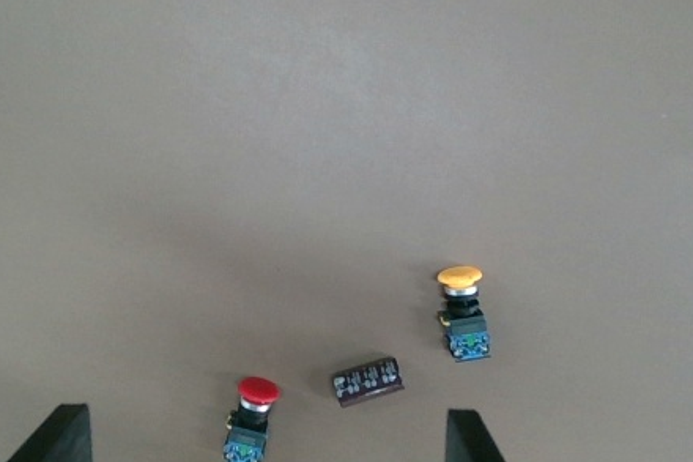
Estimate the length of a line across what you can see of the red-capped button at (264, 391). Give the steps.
Physical size ≈ 3.8 cm
Endpoints: (238, 391), (279, 391)
Size in pixels = 279 − 238 = 41 px
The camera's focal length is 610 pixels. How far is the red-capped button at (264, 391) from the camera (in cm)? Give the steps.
Distance from the camera = focal length × physical size / size in pixels = 610 × 3.8 / 41 = 56.5 cm
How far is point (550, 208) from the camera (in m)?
0.558
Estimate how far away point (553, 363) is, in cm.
57.0
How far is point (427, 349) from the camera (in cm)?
57.1
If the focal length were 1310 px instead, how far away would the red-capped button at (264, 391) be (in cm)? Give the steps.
Distance from the camera = focal length × physical size / size in pixels = 1310 × 3.8 / 41 = 121.4 cm
